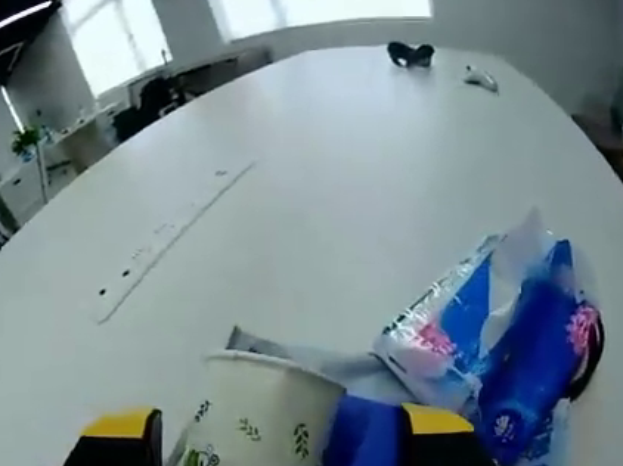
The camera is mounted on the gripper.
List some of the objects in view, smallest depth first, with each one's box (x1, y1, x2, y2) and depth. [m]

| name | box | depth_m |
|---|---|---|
| black office chair | [114, 77, 186, 142] | 2.024 |
| green potted plant | [12, 127, 40, 161] | 2.256 |

